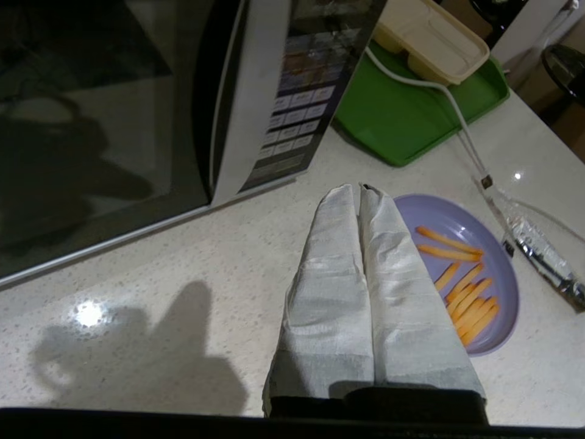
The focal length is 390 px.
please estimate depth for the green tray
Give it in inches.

23.6 inches

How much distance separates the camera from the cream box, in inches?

25.5 inches

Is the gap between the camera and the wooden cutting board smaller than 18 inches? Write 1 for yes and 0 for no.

No wooden cutting board in view, so I can't say.

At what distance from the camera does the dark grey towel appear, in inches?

I don't see the dark grey towel anywhere in the frame.

